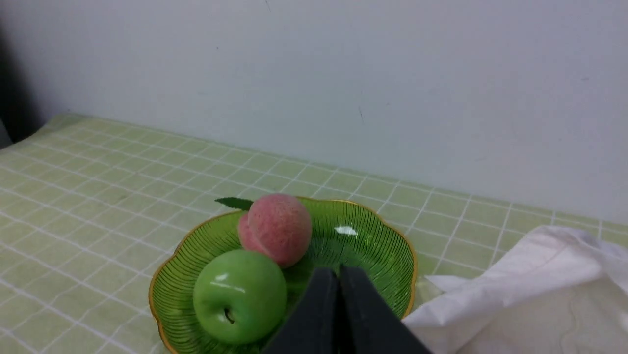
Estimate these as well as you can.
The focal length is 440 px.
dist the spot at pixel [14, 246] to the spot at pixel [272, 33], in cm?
roughly 38.0 centimeters

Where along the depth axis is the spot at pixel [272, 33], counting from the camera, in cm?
roughly 57.0 centimeters

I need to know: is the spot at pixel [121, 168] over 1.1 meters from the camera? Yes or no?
no

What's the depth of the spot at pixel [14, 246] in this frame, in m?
roughly 0.463 meters

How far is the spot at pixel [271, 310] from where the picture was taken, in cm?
roughly 36.5 centimeters

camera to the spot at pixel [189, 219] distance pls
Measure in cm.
roughly 50.5 centimeters

